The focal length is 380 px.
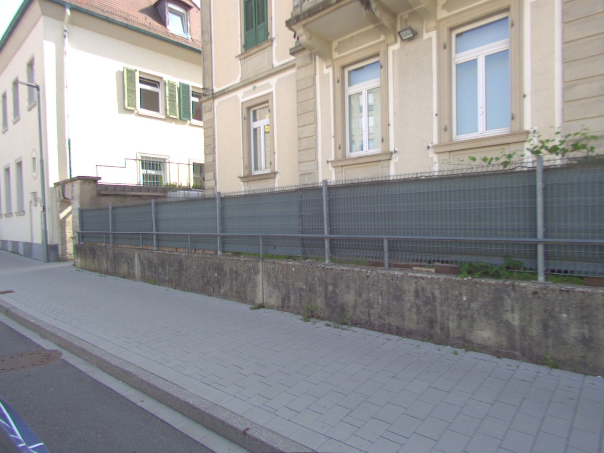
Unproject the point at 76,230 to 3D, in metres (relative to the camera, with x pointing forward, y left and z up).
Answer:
(12.36, 7.38, -0.13)

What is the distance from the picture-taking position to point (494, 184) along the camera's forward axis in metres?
3.73

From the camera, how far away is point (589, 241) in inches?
126

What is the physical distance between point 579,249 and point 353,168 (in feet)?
17.4

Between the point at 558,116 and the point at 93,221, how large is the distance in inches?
458

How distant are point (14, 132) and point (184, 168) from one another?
7.70m

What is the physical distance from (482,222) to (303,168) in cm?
575

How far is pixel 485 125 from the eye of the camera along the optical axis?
6.50 metres

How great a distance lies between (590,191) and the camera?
322 centimetres

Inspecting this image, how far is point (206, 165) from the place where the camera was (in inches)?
611

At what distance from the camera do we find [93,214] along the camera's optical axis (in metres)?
11.3

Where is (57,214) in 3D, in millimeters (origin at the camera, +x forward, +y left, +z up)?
(13643, 8814, 414)

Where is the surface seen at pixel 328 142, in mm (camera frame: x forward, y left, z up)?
(8655, -625, 1868)

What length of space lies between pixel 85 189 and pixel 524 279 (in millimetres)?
12648

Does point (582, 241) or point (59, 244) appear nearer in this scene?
point (582, 241)

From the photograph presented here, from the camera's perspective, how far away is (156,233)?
335 inches

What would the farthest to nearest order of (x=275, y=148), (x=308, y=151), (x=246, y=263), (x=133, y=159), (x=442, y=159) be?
(x=133, y=159) → (x=275, y=148) → (x=308, y=151) → (x=442, y=159) → (x=246, y=263)

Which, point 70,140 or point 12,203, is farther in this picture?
point 12,203

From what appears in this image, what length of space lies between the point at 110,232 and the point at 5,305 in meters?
3.35

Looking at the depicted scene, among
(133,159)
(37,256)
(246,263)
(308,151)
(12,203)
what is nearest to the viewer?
(246,263)

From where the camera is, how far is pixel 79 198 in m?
12.1

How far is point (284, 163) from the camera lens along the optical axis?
10.3 meters
